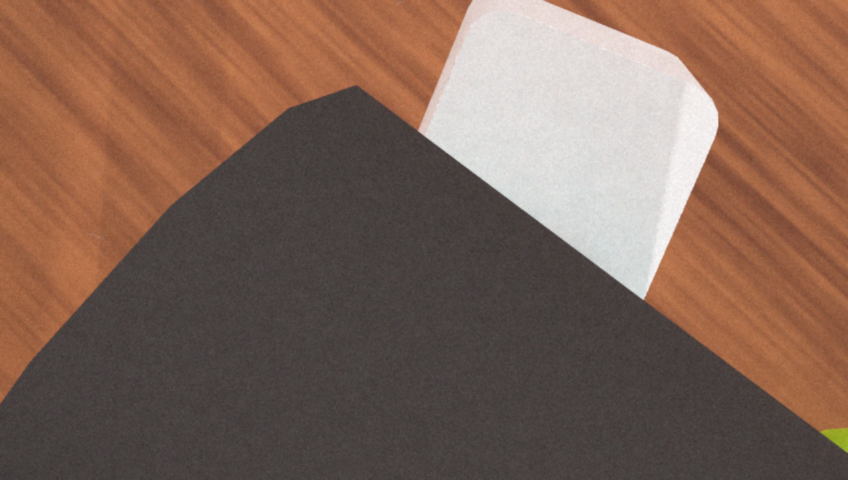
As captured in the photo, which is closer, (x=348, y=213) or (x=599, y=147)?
(x=348, y=213)

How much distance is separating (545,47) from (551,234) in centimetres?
12.9

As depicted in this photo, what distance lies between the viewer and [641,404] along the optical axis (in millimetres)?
214

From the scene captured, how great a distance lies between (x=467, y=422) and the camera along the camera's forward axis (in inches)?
8.05

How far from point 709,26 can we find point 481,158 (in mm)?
392

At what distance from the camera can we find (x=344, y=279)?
0.692ft

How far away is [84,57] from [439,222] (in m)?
0.515

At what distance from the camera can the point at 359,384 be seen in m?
0.204

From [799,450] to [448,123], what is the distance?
153mm

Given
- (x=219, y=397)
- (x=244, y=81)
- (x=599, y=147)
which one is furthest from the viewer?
(x=244, y=81)

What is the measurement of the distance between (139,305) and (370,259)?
0.081ft

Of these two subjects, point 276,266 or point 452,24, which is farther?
point 452,24

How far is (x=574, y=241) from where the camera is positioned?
0.370 meters

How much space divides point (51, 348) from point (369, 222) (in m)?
0.036

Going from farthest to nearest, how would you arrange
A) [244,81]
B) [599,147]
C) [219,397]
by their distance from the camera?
1. [244,81]
2. [599,147]
3. [219,397]

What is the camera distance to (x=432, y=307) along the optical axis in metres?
0.213

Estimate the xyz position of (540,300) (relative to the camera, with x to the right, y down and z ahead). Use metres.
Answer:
(0.012, 0.006, 0.219)

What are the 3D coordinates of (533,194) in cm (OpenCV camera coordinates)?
(2.0, -0.8, 36.8)

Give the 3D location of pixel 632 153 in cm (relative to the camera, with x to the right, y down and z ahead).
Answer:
(3.7, -1.5, 36.6)

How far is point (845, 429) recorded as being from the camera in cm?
63.9

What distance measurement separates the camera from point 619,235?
1.212 ft

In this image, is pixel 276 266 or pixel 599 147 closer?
pixel 276 266

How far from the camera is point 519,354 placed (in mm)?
213
